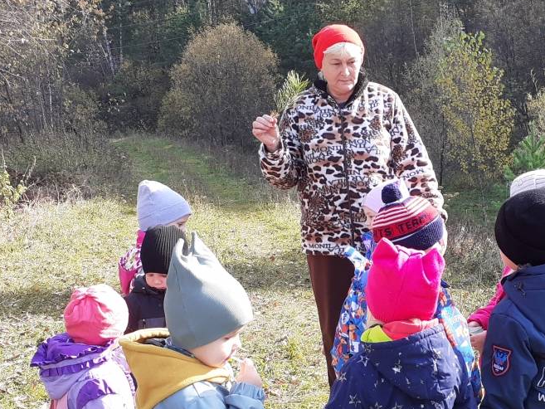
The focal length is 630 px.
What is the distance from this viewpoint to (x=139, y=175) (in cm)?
1960

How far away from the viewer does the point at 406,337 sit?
1.96 m

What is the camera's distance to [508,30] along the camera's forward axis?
26.2 meters

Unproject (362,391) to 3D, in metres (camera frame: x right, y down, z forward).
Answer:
(0.29, 0.62, 2.01)

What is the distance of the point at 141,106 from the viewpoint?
3712cm

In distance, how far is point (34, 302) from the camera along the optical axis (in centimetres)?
766

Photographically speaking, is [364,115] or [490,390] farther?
[364,115]

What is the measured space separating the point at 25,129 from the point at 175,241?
69.9 ft

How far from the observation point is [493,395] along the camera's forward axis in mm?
2147

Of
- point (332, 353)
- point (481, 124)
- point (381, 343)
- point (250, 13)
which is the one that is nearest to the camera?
point (381, 343)

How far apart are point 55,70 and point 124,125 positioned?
531 inches

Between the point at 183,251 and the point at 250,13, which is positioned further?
the point at 250,13

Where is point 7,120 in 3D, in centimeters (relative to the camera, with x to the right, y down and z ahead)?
(-877, -269, 2324)

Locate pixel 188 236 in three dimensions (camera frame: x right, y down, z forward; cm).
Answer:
(-35, 15, 278)

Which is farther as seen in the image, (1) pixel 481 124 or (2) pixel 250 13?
(2) pixel 250 13

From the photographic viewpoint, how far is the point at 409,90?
1083 inches

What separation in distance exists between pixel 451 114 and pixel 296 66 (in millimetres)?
12760

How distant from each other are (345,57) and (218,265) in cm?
152

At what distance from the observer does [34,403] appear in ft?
16.6

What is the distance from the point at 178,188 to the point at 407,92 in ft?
48.0

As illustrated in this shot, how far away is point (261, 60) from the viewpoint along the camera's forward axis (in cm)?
2898

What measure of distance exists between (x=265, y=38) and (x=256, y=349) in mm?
28282

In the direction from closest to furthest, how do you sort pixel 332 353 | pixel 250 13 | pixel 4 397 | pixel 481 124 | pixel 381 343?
1. pixel 381 343
2. pixel 332 353
3. pixel 4 397
4. pixel 481 124
5. pixel 250 13
